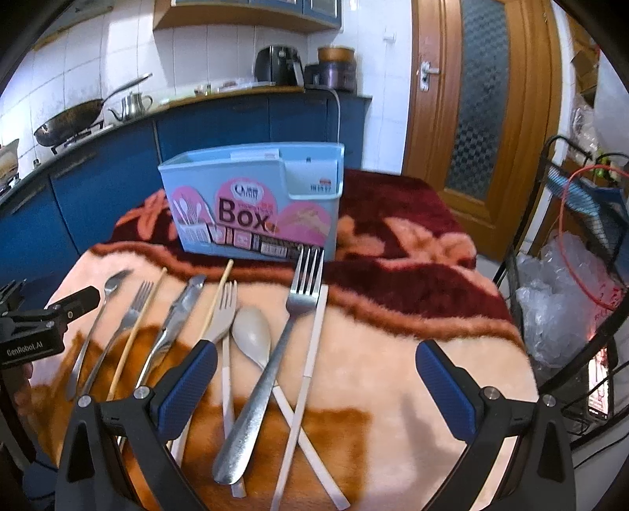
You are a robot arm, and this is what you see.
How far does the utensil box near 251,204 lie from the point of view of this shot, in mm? 207 millimetres from the camera.
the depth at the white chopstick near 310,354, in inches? Roughly 6.2 inches.
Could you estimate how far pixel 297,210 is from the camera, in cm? I'd say 20.8 centimetres.
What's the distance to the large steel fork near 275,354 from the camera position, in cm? The large steel fork near 275,354 sits about 15.7 centimetres away.
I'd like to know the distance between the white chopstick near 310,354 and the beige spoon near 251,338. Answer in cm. Straight line: 4.4 centimetres.
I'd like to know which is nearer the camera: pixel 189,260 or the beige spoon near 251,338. Going with the beige spoon near 251,338.
